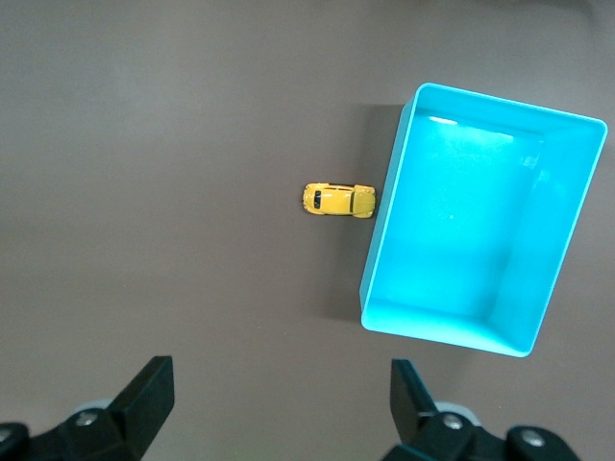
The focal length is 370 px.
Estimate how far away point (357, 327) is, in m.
0.604
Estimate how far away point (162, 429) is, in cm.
63.7
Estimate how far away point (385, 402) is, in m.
0.629
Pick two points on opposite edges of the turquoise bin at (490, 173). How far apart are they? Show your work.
Actual size ≈ 32.3 cm
Edges: (452, 344), (508, 101)
Size in the image = sqrt((508 - 452)^2 + (344 - 101)^2) = 249 px
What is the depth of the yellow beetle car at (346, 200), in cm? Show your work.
Actual size ≈ 10.6 cm
Edges: (303, 198), (375, 202)
Size in the image = sqrt((375 - 303)^2 + (202 - 198)^2) = 72 px
Depth = focal length * actual size / size in the image = 370 * 10.6 / 72 = 54.5 cm
